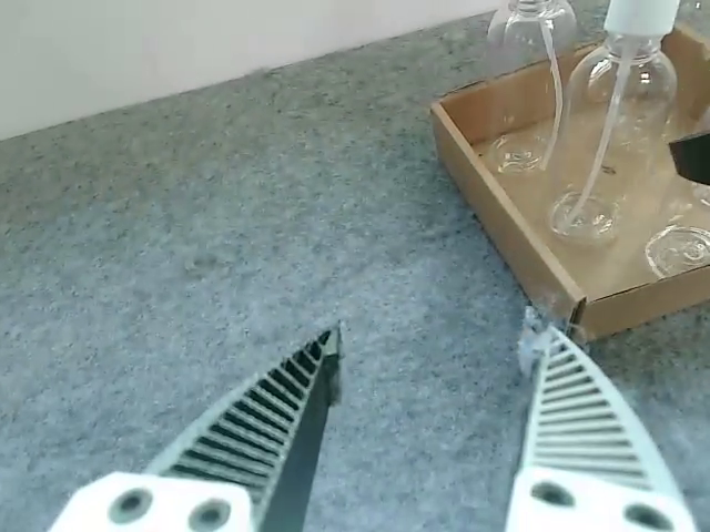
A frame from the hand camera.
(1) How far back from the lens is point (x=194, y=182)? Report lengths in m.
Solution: 0.347 meters
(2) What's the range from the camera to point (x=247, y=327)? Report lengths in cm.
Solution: 26.7 centimeters
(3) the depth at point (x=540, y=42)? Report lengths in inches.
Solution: 9.4 inches
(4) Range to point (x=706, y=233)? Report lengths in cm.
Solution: 25.0 centimeters
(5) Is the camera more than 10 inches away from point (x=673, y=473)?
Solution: No
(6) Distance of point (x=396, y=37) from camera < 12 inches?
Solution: No
